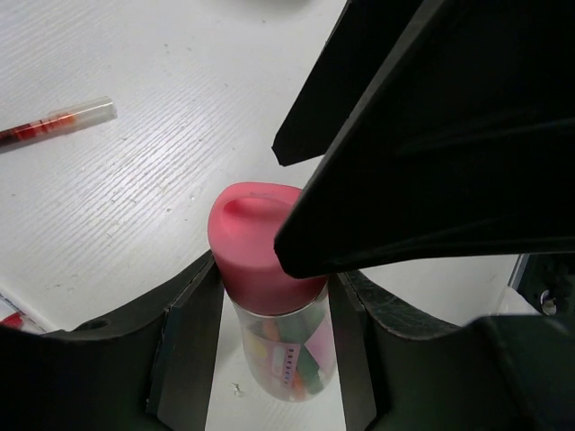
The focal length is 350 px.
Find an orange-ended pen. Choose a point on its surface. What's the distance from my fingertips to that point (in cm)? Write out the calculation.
Where the fingertips would meet: pixel (276, 258), depth ≈ 14.9 cm
Orange-ended pen: pixel (73, 118), depth ≈ 25.1 cm
Forward = object depth − fingertip depth = 25.1 − 14.9 = 10.2 cm
Right of the fingertips ≈ -15.1 cm
Down from the fingertips ≈ -9.0 cm
Distance = √(forward² + right² + down²) = √(10.2² + (-15.1)² + (-9.0)²) = 20.3 cm
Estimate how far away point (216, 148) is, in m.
0.291
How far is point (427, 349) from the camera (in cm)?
4.5
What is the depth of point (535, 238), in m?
0.065
